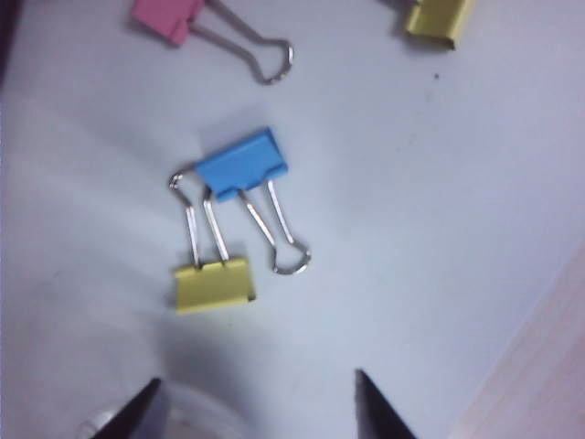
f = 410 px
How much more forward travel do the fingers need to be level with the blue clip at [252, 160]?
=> 2.3 in.
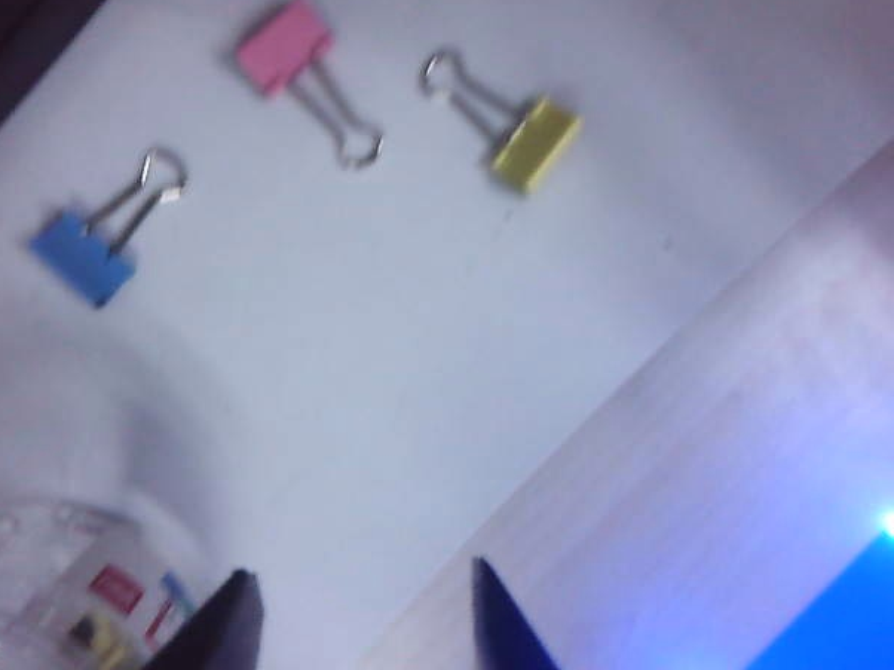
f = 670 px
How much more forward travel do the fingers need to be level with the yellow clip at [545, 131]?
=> 5.5 in.
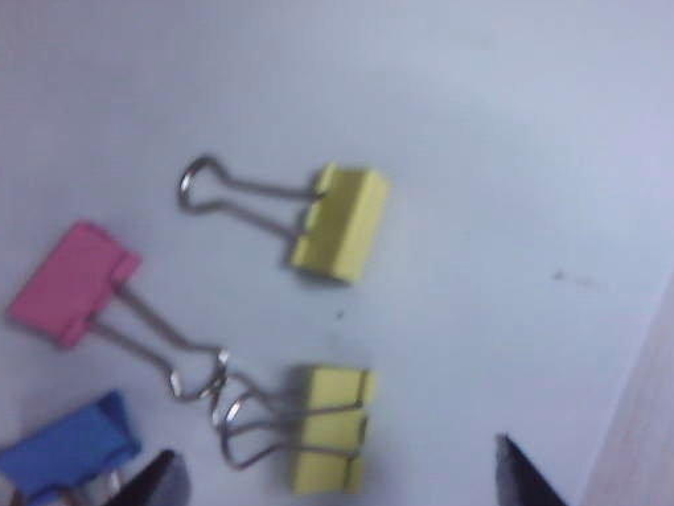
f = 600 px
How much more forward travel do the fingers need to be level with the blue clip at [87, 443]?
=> 1.0 in.
